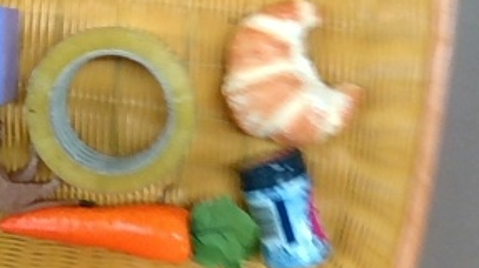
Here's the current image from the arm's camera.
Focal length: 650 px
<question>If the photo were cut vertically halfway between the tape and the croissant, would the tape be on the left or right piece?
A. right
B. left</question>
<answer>B.</answer>
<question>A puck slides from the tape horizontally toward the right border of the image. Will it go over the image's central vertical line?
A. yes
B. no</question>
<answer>A.</answer>
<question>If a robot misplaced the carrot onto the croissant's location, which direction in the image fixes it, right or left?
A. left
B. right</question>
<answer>A.</answer>
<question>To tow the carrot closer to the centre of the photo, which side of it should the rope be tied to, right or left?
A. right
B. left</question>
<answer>A.</answer>
